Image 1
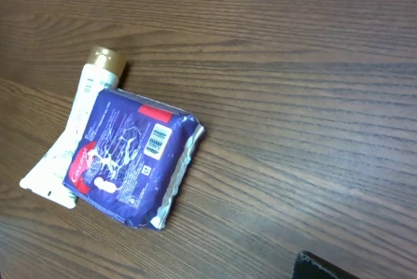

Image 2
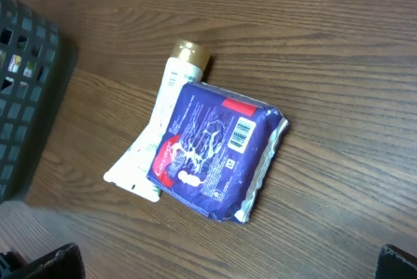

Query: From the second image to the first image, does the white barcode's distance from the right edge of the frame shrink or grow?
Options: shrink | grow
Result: grow
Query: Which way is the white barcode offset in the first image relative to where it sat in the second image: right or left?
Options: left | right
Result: left
